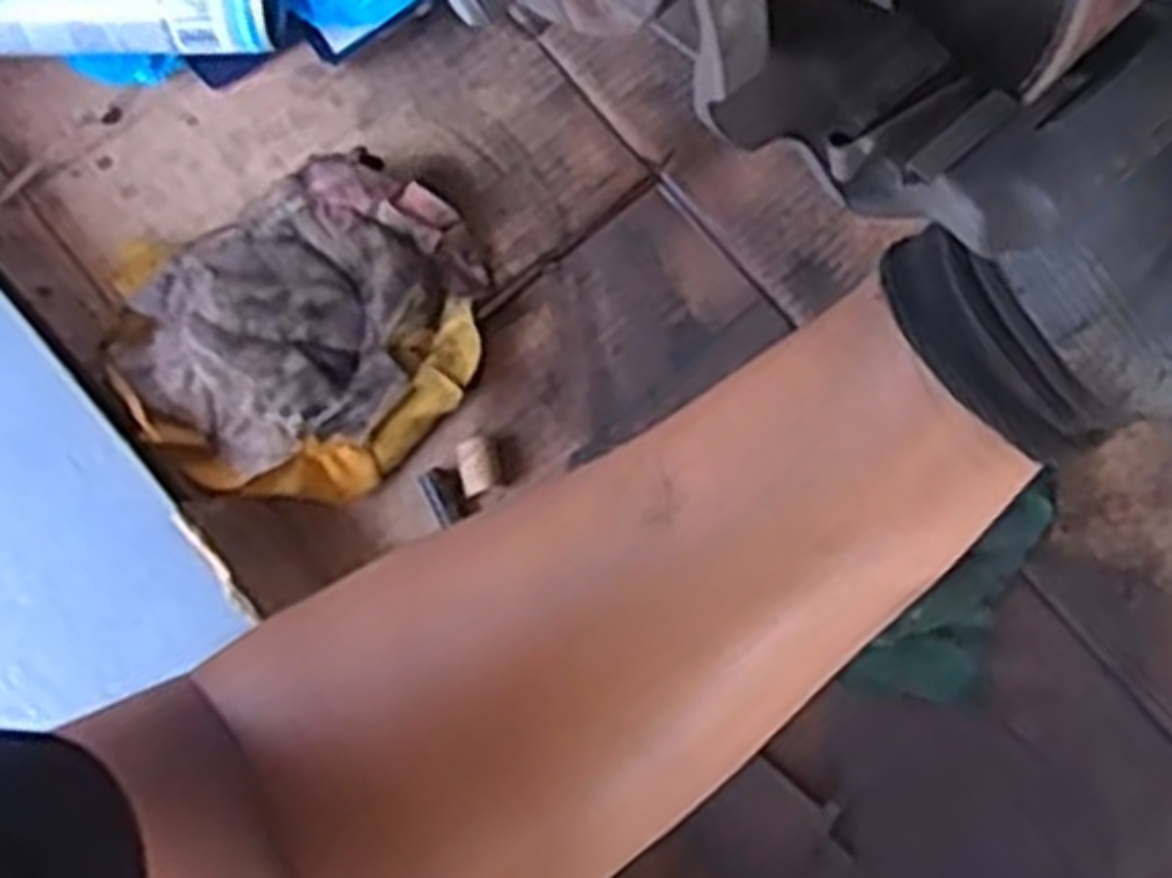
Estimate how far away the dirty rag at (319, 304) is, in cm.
62.0
